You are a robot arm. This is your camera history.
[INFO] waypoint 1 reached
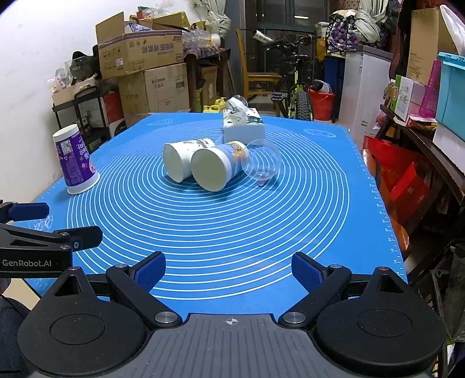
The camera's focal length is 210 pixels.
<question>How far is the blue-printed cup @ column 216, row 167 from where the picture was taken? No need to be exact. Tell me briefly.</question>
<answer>Roughly 31 cm from the viewpoint.</answer>
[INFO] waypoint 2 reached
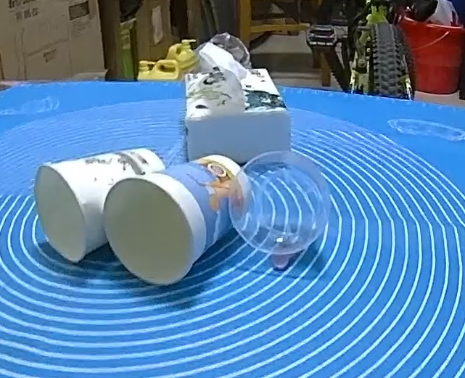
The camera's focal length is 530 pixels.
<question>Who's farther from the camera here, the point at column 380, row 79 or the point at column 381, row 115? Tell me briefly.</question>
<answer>The point at column 380, row 79 is the more distant one.</answer>
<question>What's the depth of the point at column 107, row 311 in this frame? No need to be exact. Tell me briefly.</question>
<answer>Roughly 31 cm from the viewpoint.</answer>
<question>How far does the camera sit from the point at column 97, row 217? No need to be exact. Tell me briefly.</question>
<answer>Roughly 34 cm from the viewpoint.</answer>
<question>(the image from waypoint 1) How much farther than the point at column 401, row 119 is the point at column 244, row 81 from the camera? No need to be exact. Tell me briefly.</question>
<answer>It's 115 cm deeper.</answer>
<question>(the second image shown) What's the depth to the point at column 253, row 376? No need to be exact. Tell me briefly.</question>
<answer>Approximately 27 cm.</answer>
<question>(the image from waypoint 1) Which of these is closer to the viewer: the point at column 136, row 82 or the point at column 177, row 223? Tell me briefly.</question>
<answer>Closer: the point at column 177, row 223</answer>
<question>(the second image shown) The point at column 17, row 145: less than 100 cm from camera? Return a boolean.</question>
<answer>True</answer>
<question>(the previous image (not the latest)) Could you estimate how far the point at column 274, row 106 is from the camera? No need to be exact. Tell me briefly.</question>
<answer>I'd estimate 226 cm.</answer>
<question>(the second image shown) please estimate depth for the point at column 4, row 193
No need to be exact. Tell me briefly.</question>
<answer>Around 46 cm.</answer>
